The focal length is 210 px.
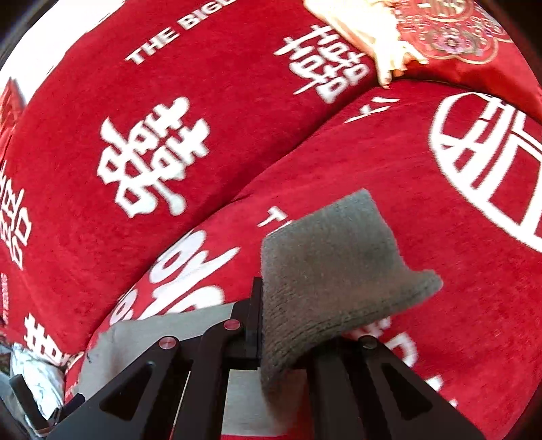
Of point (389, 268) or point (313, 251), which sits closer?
point (389, 268)

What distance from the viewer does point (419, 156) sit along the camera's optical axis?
16.5 cm

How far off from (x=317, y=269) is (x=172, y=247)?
328 millimetres

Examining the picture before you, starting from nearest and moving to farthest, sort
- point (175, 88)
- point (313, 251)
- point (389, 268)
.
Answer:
point (389, 268) < point (313, 251) < point (175, 88)

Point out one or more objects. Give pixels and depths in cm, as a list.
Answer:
- grey garment [325, 270]: 9.1 cm

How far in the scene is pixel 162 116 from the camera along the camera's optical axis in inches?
10.36

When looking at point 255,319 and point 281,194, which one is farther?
point 281,194

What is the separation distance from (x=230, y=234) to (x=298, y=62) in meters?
0.302

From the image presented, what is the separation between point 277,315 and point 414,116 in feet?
0.924

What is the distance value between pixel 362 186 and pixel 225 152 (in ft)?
0.655

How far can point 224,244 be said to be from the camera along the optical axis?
27.9 centimetres

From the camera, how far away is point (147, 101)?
0.813 feet

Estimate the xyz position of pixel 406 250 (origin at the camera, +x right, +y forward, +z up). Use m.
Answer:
(0.112, 0.138, -0.016)

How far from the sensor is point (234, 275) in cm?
22.9

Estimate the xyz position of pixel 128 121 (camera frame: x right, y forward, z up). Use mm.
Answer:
(-223, 248, 177)

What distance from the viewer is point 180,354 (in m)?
0.064

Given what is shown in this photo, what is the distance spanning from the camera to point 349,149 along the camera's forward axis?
238 millimetres

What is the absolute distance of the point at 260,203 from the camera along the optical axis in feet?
1.007
